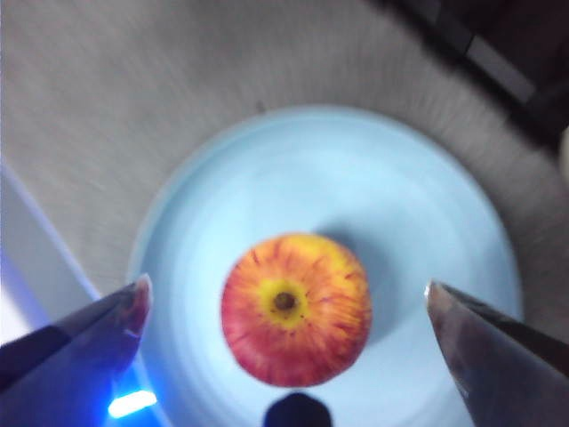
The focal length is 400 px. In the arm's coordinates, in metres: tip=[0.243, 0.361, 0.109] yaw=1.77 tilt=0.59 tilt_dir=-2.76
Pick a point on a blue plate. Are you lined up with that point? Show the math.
Blue plate: at (348, 175)
Going straight down, the gripper lands at: (299, 290)
Offset right in the image ~ 0.022 m
Offset up in the image ~ 0.065 m
Image right, in the arm's axes = (cos(yaw), sin(yaw)) = (cos(1.77), sin(1.77)) = (-0.198, 0.980)
Image up, in the arm's axes = (-sin(yaw), cos(yaw)) = (-0.980, -0.198)
Move = offset right * image right + offset up * image up = 0.022 * (-0.198, 0.980) + 0.065 * (-0.980, -0.198) = (-0.068, 0.009) m
Goal = tip + move = (0.243, 0.361) + (-0.068, 0.009) = (0.175, 0.370) m
Distance to move = sqrt((-0.068)**2 + 0.009**2) = 0.069 m
Lined up (within 0.02 m)? 0.069 >= 0.02, so no
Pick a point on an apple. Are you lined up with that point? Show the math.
Apple: at (297, 304)
Going straight down, the gripper lands at: (299, 290)
Offset right in the image ~ -0.001 m
Offset up in the image ~ -0.006 m
Image right, in the arm's axes = (cos(yaw), sin(yaw)) = (cos(1.77), sin(1.77)) = (-0.198, 0.980)
Image up, in the arm's axes = (-sin(yaw), cos(yaw)) = (-0.980, -0.198)
Move = offset right * image right + offset up * image up = -0.001 * (-0.198, 0.980) + (-0.006) * (-0.980, -0.198) = (0.006, 0.000) m
Goal = tip + move = (0.243, 0.361) + (0.006, 0.000) = (0.249, 0.361) m
Distance to move = sqrt(0.006**2 + 0.000**2) = 0.006 m
Lined up (within 0.02 m)? 0.006 < 0.02, so yes
